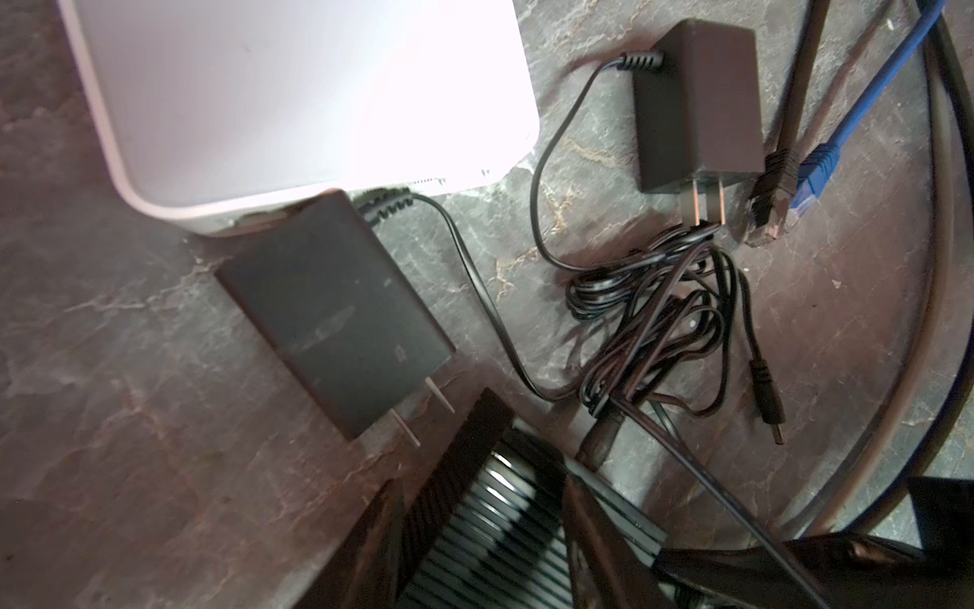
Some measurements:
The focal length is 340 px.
If a cloth were dragged sideways across the view toward the left, which would be the final one it met, the black adapter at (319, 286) or the plug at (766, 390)?
the black adapter
Which side of the frame should the arm head for if it wants to touch the plug: right or left?
right
Splitting the photo down the middle, which half would be safe to throw away if the black adapter is needed, right or left?
right
If you pan a magnifier downward starting at the photo's top edge, which of the black adapter or the plug does it pass over first?
the black adapter
